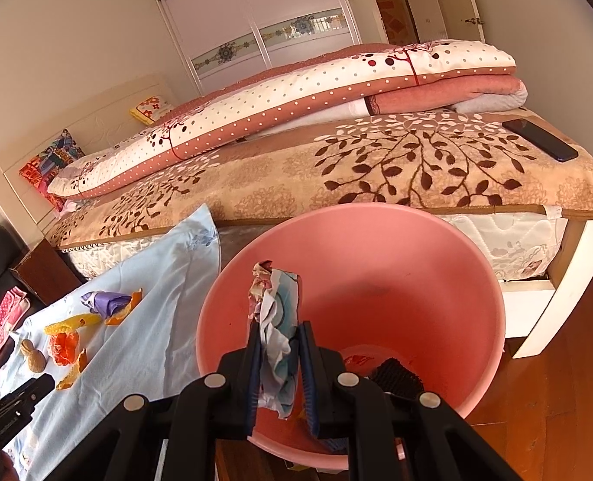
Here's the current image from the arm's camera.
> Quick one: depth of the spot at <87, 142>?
122.3 centimetres
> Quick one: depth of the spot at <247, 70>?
223.4 centimetres
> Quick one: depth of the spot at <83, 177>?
82.6 centimetres
